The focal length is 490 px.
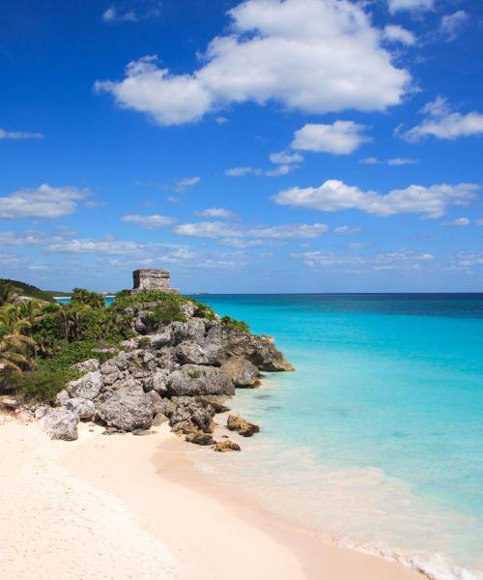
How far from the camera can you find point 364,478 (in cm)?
1123

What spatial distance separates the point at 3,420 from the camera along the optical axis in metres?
14.4

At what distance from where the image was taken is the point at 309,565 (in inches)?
309

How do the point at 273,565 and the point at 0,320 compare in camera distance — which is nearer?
the point at 273,565

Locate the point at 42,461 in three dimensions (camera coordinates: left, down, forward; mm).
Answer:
(4716, 4054, 11625)

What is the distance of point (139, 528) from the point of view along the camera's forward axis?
8.66 meters

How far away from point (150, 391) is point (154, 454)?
4.50 m

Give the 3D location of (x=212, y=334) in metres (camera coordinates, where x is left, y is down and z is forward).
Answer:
(1.45, 2.22, 24.28)

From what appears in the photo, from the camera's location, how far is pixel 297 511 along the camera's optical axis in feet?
31.7

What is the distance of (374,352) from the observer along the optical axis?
32156 mm

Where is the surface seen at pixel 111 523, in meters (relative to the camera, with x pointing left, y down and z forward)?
(2.28, 4.09, 8.62)

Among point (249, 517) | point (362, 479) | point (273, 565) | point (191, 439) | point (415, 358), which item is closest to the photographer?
point (273, 565)

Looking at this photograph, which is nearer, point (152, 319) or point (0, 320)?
point (0, 320)

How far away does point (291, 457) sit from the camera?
12445 mm

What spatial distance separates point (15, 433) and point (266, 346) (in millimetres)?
14118

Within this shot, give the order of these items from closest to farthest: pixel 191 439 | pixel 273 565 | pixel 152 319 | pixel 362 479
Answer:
pixel 273 565, pixel 362 479, pixel 191 439, pixel 152 319

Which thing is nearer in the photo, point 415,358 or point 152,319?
point 152,319

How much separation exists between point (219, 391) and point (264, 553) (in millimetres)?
10551

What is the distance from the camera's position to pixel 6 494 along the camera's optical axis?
935 centimetres

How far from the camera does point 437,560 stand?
7.95 metres

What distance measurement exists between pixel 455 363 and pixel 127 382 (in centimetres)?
1885

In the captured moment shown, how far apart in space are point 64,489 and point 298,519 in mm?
4713

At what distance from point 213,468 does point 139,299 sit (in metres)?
16.9
